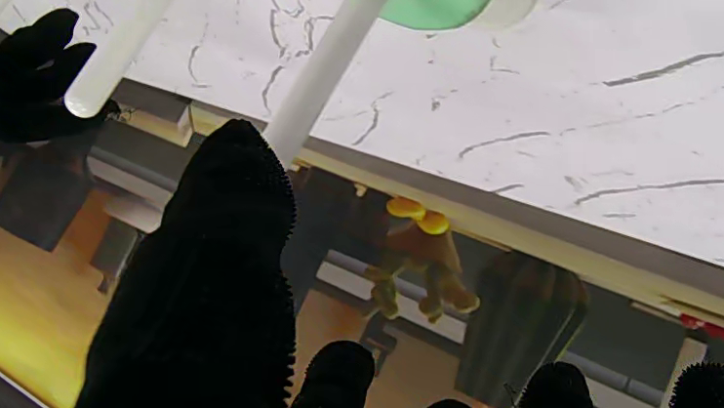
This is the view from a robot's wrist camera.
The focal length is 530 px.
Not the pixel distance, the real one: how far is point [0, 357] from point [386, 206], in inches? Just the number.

28.0

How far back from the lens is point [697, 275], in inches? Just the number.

22.0

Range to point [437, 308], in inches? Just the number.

26.2

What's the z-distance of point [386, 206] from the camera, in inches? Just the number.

29.0

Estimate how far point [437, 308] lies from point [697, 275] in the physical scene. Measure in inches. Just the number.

11.7

